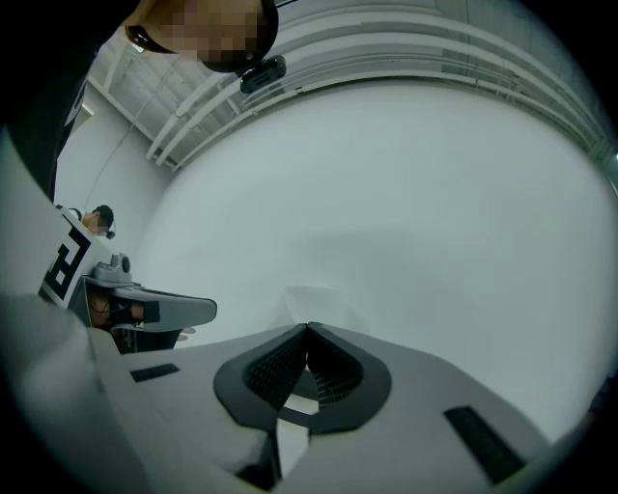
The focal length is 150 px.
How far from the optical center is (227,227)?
443 millimetres

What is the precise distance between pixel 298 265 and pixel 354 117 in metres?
0.654

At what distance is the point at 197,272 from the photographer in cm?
41.8

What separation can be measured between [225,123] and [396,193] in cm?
205.3

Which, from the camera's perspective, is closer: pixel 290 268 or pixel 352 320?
pixel 352 320

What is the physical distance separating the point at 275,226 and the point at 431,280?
35.1 cm

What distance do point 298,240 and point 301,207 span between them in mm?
92

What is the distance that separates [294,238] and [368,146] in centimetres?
36.4

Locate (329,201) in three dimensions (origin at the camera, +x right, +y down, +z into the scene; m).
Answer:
(0.049, -0.111, 0.337)

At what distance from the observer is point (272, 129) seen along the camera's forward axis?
69.7 centimetres

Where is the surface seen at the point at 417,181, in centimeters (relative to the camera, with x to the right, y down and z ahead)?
(25.3, -15.4, 27.8)

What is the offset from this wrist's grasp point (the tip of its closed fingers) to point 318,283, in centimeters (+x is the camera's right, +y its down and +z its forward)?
(2.3, 1.4, 16.2)

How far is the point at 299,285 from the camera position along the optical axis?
0.913 ft

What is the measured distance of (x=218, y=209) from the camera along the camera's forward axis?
518 mm

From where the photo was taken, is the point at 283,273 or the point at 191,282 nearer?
the point at 283,273

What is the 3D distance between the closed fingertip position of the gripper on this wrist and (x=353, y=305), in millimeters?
157

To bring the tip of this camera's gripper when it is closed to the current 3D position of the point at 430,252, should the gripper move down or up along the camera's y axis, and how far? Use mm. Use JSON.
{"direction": "up", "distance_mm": 44}

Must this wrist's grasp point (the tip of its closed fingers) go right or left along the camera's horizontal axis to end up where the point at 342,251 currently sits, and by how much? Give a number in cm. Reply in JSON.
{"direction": "right", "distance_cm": 7.1}

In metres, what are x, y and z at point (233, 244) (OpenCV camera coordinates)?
(-0.222, -0.008, 0.397)

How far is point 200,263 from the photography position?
42.8cm

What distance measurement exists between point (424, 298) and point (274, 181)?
1.623 ft

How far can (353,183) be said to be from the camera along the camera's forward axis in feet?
1.093

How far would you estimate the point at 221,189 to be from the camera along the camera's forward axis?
58.5 cm

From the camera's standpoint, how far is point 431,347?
0.160m

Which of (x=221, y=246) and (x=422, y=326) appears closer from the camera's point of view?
(x=422, y=326)

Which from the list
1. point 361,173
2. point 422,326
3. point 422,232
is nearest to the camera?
point 422,326

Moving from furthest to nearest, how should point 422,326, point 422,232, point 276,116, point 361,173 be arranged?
point 276,116 → point 361,173 → point 422,232 → point 422,326
